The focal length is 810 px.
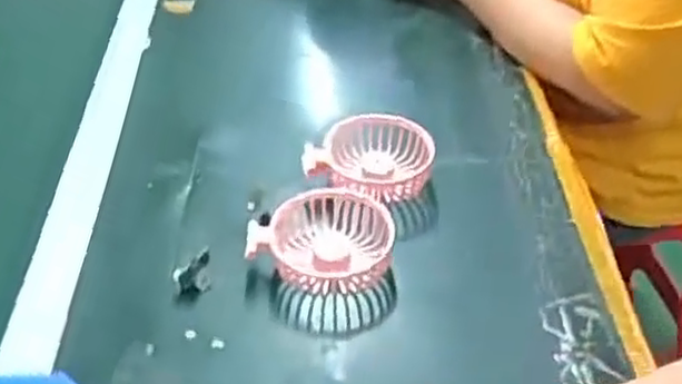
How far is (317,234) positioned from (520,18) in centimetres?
38.4

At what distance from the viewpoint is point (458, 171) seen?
674mm

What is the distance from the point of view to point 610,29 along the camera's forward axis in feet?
2.359

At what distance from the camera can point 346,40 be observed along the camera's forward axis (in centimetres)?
94.4

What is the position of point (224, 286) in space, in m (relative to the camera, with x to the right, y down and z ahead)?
(-0.086, 0.069, 0.603)

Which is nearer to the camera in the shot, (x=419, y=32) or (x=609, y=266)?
(x=609, y=266)

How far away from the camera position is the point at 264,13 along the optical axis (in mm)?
949

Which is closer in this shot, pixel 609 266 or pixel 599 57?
pixel 609 266

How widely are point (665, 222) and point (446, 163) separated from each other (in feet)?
1.248

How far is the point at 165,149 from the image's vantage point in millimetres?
753

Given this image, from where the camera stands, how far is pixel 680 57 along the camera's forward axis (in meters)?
0.737

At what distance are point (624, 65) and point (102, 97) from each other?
115.9cm

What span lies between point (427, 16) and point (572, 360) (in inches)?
18.19

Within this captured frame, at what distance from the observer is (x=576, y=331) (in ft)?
1.829

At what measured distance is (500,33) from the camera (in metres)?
0.895

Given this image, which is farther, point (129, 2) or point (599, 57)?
point (129, 2)

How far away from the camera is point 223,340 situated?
543 mm

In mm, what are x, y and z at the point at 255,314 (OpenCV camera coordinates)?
(-61, 87, 582)

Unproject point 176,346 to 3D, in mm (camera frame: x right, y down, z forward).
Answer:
(-110, 103, 548)

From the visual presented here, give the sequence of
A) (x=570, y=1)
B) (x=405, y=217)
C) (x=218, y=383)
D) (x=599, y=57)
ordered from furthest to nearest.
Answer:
(x=570, y=1), (x=599, y=57), (x=405, y=217), (x=218, y=383)

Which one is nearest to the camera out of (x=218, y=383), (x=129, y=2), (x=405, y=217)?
(x=218, y=383)

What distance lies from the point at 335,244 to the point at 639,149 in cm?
39.2

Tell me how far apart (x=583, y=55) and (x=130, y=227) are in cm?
45.0
